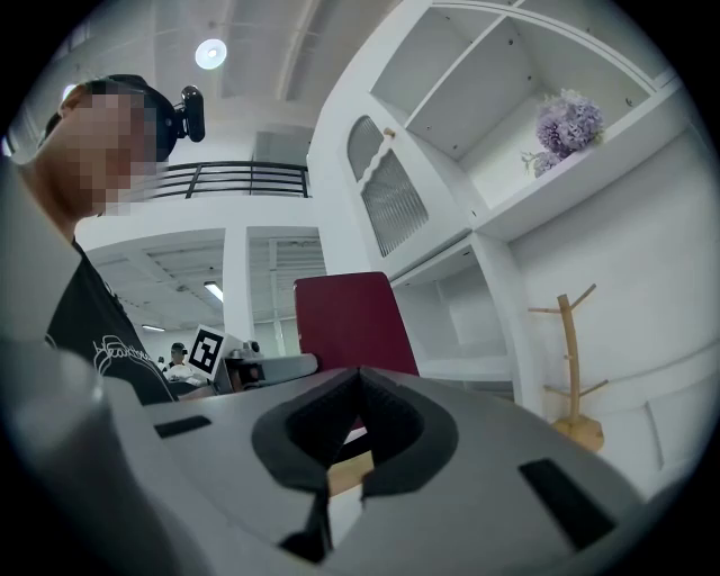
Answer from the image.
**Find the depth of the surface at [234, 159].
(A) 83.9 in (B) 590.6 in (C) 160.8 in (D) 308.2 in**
(A)

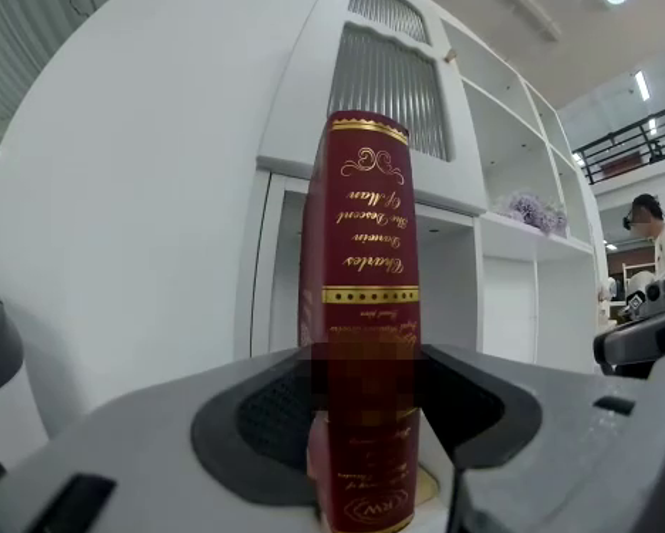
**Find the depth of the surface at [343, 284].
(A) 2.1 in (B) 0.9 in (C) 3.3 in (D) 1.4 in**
(C)

